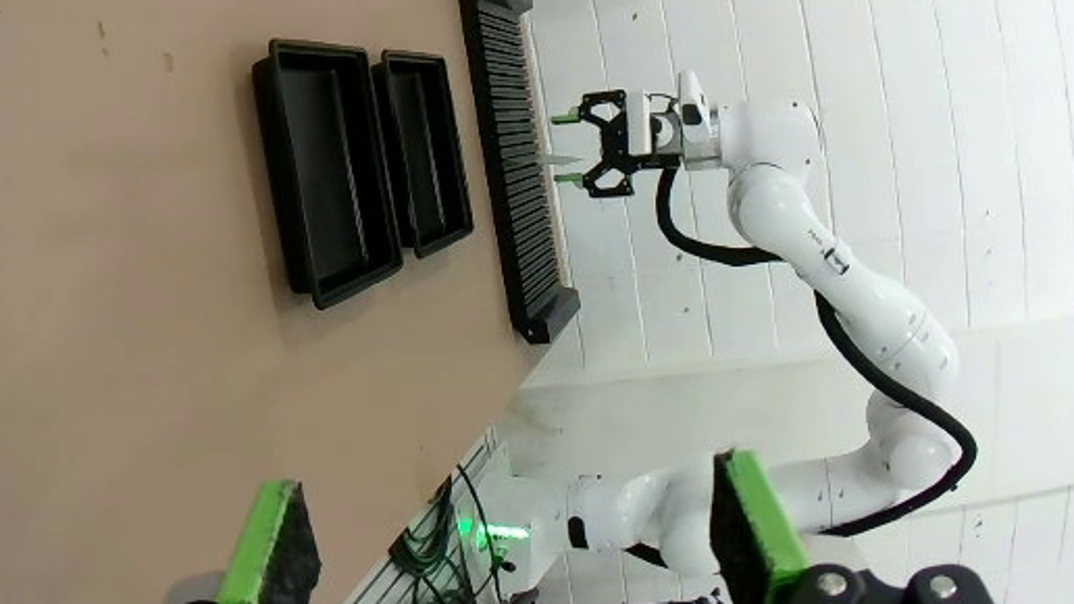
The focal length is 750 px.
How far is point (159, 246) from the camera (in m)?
0.399
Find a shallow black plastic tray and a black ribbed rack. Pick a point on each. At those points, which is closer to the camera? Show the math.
Shallow black plastic tray: at (315, 88), depth: about 57.3 cm
Black ribbed rack: at (542, 303), depth: about 101.0 cm
Compare the depths: 57.3 < 101.0
Closer: shallow black plastic tray
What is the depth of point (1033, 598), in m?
1.926
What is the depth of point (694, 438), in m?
2.101
